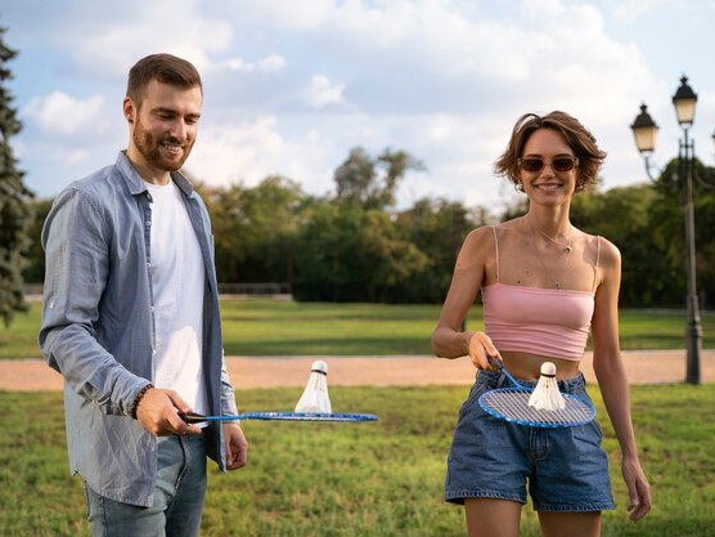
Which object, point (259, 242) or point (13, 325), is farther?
point (259, 242)

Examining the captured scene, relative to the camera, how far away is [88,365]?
2.50m

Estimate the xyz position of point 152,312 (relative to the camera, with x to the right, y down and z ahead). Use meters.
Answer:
(-0.56, 0.12, 2.70)

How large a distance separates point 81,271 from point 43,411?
33.8 feet

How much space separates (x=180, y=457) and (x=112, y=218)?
2.36 feet

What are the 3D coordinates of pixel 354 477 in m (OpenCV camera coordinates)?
(-0.03, 1.69, 7.99)

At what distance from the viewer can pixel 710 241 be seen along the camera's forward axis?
127 feet

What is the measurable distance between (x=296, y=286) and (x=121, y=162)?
66.4 meters

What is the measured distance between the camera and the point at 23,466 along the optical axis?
28.1 feet

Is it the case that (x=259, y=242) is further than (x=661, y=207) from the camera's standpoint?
Yes

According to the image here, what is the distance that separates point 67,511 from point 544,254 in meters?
5.04

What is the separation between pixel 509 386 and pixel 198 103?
4.05 feet

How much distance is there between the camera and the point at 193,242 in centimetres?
292

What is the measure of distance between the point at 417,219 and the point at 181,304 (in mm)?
65529

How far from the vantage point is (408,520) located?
6655mm

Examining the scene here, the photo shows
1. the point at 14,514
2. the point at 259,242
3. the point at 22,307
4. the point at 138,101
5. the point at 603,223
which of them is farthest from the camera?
the point at 259,242

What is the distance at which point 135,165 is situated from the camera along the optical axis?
9.44 ft

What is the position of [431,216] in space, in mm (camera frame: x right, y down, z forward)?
(5008, -3484, 66791)

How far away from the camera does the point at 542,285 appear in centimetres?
309

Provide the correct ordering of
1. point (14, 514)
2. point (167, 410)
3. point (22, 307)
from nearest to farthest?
1. point (167, 410)
2. point (14, 514)
3. point (22, 307)

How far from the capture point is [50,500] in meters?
7.35

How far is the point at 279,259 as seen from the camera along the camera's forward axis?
7327 centimetres
